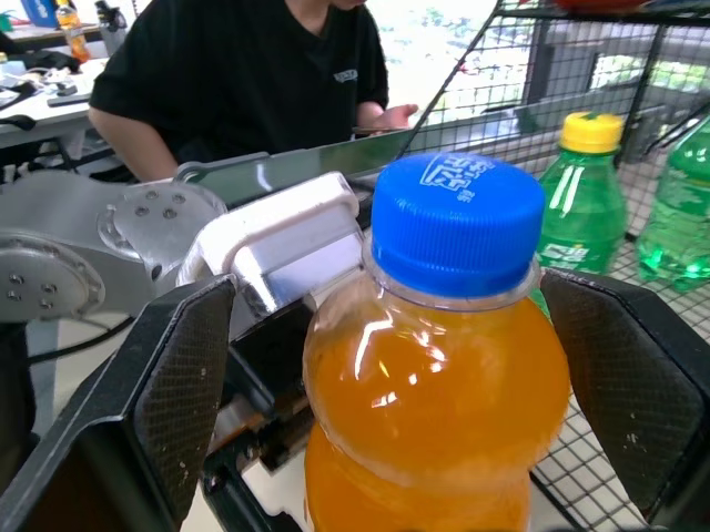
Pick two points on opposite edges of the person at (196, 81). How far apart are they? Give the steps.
Actual size ≈ 59.0 cm
Endpoints: (89, 103), (381, 44)
Apparent size = √((381 - 89)² + (103 - 44)²) = 298 px
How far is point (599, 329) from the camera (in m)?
0.077
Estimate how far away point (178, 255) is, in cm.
17.5
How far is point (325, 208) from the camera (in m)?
0.117
